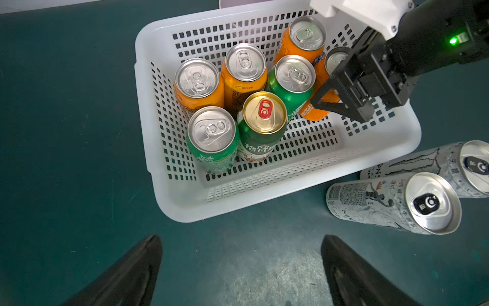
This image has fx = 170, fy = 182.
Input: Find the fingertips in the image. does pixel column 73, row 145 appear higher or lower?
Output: higher
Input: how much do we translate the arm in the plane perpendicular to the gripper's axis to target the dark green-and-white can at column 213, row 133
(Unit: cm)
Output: 3.3 centimeters left; 1.4 centimeters up
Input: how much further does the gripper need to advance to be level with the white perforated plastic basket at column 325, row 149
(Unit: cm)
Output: 22.2 centimeters
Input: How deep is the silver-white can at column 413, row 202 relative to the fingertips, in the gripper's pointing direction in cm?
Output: 6.2 centimeters
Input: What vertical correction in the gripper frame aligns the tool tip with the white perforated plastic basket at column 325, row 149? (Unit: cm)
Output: 5.8 centimeters down
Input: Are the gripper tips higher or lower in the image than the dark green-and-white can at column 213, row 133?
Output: lower
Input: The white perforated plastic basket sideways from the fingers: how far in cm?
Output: 15.5 centimeters right
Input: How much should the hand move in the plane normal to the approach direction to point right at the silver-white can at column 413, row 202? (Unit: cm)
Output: 16.5 centimeters right; 3.0 centimeters down
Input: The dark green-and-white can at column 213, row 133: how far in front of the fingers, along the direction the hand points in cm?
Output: 11.8 centimeters
